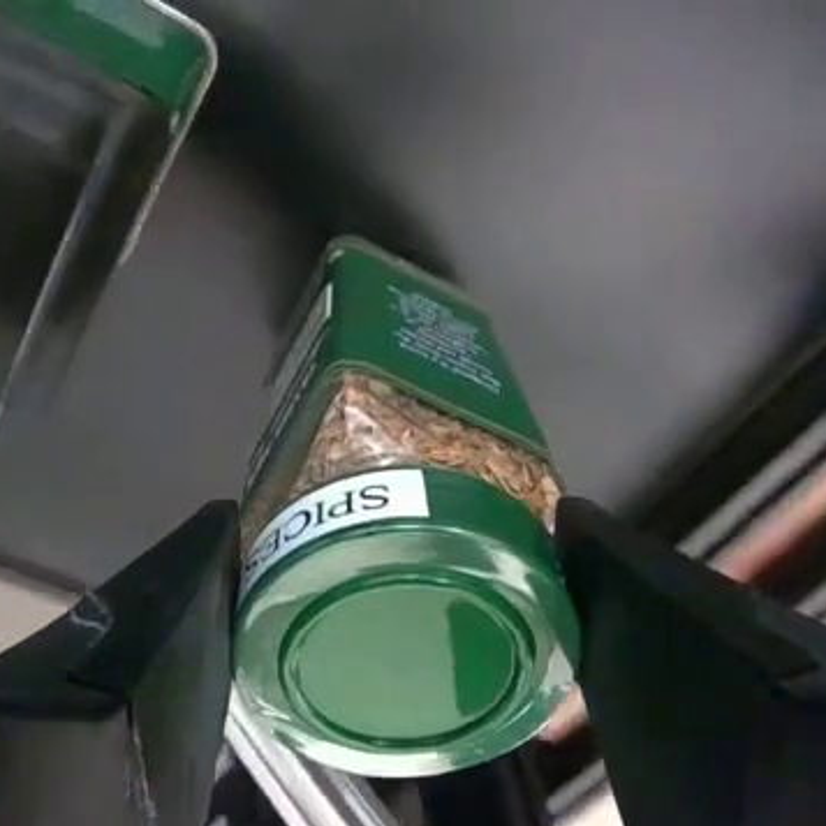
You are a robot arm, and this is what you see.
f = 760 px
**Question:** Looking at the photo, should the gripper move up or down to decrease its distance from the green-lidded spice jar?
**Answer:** up

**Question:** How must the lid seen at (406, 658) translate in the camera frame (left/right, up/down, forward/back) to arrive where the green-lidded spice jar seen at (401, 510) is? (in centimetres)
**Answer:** 0.1 to the left, 1.9 up, 0.5 back

